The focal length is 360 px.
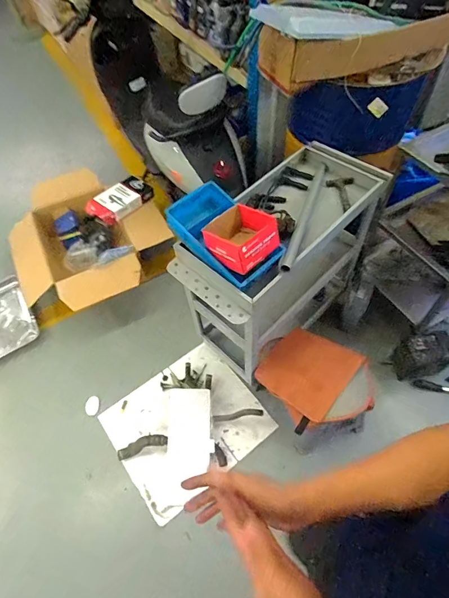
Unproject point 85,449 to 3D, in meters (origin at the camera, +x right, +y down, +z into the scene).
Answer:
(-0.598, 0.649, 1.557)

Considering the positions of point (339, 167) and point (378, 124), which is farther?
point (378, 124)

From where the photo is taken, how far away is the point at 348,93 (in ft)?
4.858

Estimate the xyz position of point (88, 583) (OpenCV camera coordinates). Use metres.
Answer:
(-0.496, 1.041, 1.324)

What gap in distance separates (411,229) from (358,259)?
31.5 cm

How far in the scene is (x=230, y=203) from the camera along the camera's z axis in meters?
1.153

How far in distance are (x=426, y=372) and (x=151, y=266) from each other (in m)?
1.378

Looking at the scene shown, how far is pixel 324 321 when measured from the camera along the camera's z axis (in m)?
1.810

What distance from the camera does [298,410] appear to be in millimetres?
1350

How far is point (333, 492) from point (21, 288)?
2061mm

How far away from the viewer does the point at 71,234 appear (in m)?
2.060

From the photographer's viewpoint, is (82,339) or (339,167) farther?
(82,339)

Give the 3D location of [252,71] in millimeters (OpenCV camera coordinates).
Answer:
(124, -990, 1577)

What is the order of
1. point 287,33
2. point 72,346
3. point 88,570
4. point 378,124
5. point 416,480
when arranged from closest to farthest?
point 416,480, point 287,33, point 88,570, point 378,124, point 72,346

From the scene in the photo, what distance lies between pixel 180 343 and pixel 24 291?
95.5 cm

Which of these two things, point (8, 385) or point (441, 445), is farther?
point (8, 385)

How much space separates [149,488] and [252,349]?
69.0cm

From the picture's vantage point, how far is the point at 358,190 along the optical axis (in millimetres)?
1374

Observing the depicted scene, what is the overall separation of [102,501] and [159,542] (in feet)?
0.901

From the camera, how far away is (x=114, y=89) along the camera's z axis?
87.18 inches

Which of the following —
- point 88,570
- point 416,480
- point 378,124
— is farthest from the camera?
point 378,124

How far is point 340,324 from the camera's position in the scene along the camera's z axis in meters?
1.807

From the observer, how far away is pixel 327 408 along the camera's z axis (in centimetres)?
133.4
